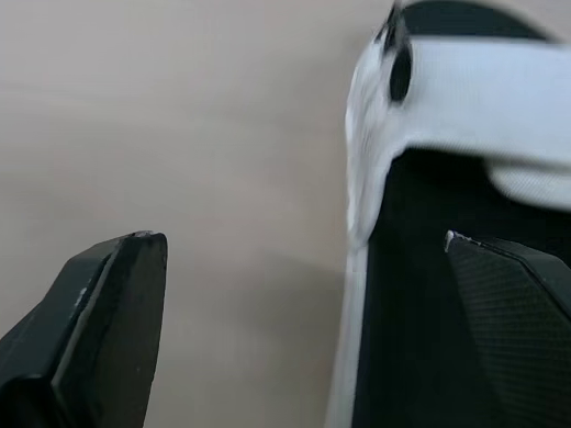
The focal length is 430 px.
sensor-to-spot at pixel [280, 265] distance (inches) ... 6
the spot at pixel [280, 265]–the spot at pixel [141, 415] distance (inches) ... 3
Euclidean distance the spot at pixel [373, 260] to the spot at pixel [523, 259] (inches) ... 2
the spot at pixel [551, 389] depth value (inches) ... 3
the spot at pixel [373, 260] range from camera (inches) ... 5
camera-to-spot at pixel [528, 396] distance (inches) ... 3
the spot at pixel [523, 259] range from camera (inches) ... 3
